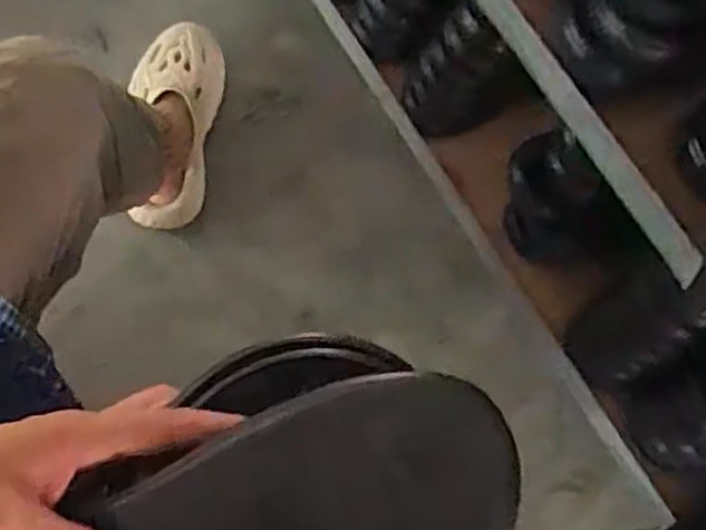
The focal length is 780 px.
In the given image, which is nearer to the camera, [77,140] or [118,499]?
[118,499]

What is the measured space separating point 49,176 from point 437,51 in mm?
457

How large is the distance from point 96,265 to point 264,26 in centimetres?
43.0

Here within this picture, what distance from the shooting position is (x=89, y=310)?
0.96 metres

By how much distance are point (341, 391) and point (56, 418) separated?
0.399 feet

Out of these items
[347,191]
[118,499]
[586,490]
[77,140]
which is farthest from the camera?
[347,191]

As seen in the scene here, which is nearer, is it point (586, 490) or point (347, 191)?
point (586, 490)

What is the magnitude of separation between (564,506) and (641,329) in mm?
311

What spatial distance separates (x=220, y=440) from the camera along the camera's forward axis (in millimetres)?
312

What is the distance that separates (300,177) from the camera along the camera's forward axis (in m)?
1.02

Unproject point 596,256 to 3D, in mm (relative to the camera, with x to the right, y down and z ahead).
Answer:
(227, -5, 812)

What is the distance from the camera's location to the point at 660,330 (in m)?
0.68

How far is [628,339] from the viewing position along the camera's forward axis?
714 millimetres

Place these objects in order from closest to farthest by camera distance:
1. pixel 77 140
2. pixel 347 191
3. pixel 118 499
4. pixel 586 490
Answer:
pixel 118 499 < pixel 77 140 < pixel 586 490 < pixel 347 191

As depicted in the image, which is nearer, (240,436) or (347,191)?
(240,436)

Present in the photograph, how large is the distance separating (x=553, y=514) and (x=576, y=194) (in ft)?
1.20

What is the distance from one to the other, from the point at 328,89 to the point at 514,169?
1.382 feet

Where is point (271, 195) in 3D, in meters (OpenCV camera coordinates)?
(-0.110, -0.088, 1.022)

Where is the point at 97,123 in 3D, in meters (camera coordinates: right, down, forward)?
(-0.166, -0.091, 0.492)

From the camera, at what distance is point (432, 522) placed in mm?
322

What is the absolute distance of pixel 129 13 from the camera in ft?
3.84

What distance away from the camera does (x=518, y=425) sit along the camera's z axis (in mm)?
937

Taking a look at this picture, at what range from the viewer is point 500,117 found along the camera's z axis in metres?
0.86
